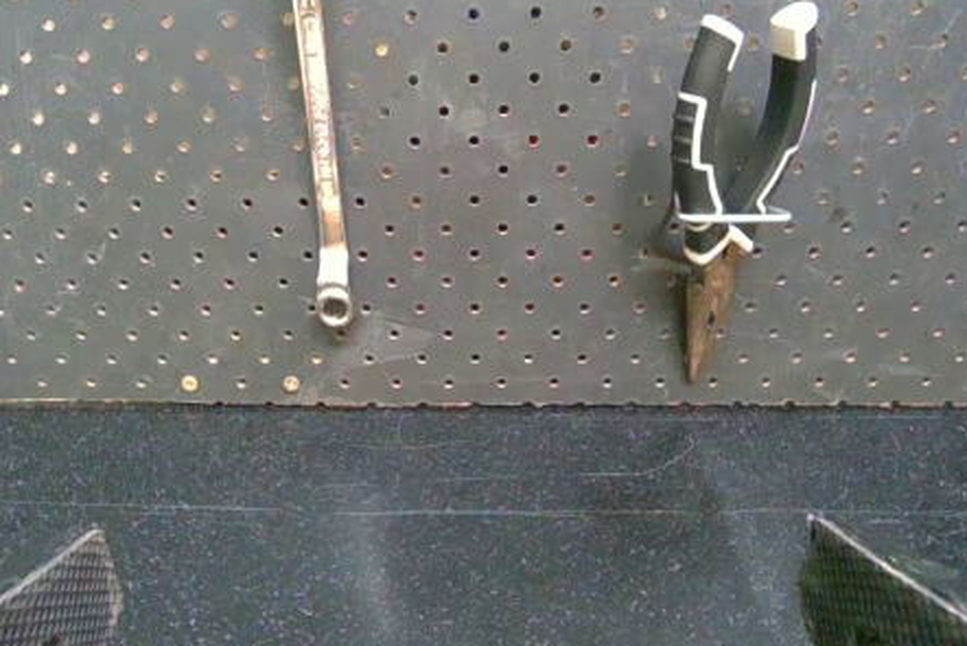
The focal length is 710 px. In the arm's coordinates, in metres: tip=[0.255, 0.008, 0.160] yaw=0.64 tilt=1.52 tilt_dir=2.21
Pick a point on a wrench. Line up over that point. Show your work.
Wrench: at (320, 108)
Where the gripper would land: below the picture
Error right in the picture ≈ -0.067 m
Error up in the picture ≈ 0.236 m
Picture right, in the arm's axes = (cos(yaw), sin(yaw)) = (cos(0.64), sin(0.64)) = (0.802, 0.597)
Picture up, in the arm's axes = (-sin(yaw), cos(yaw)) = (-0.597, 0.802)
Move = error right * picture right + error up * picture up = -0.067 * (0.802, 0.597) + 0.236 * (-0.597, 0.802) = (-0.195, 0.149) m
Target = tip + move = (0.255, 0.008) + (-0.195, 0.149) = (0.060, 0.157) m
Length of the move = sqrt((-0.195)^2 + 0.149^2) = 0.245 m
Lined up already (within 0.02 m)? 0.245 >= 0.02, so no
